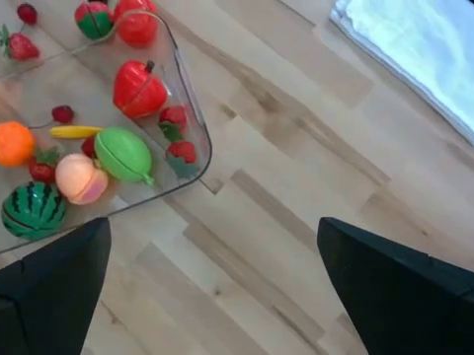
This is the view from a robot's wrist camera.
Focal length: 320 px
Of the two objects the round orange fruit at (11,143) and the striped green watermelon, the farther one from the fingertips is the round orange fruit.
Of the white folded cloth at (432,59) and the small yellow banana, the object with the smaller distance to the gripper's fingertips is the small yellow banana.
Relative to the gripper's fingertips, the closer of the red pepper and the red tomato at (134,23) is the red pepper.
